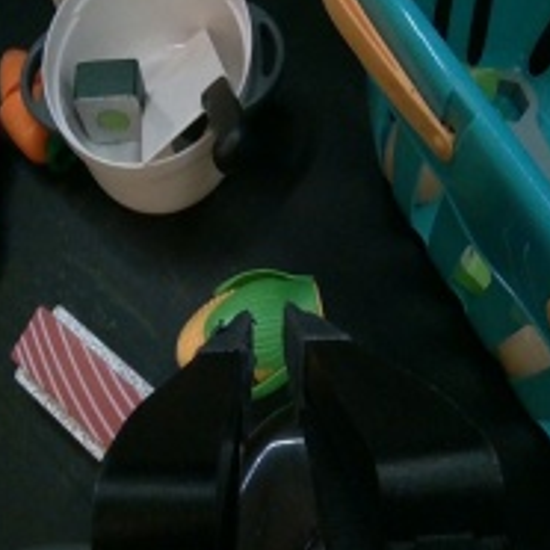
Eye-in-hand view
the white cup at <149, 75> range from camera: 30 centimetres.
true distance the spot at <214, 42> to the white cup at <149, 75>: 5 centimetres.
depth of the spot at <214, 42>: 29 centimetres.
depth at the spot at <217, 445>: 8 centimetres.
